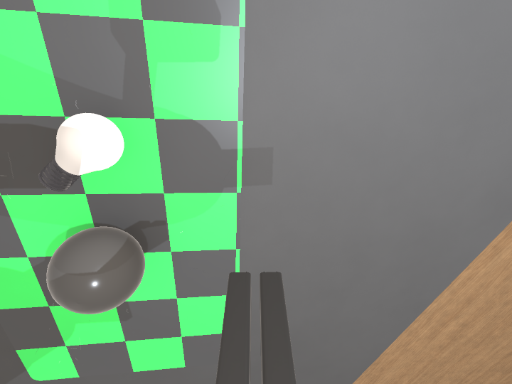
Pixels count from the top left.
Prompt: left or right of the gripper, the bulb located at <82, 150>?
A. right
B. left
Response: B

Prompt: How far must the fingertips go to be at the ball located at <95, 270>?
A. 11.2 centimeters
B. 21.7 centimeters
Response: A

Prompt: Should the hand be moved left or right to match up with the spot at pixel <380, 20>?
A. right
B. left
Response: A

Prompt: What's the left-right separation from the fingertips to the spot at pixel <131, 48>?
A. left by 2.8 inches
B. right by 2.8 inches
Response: A

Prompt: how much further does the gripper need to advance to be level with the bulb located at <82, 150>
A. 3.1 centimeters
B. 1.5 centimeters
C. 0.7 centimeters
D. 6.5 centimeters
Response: D

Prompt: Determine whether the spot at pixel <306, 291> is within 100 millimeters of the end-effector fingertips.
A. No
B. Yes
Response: A

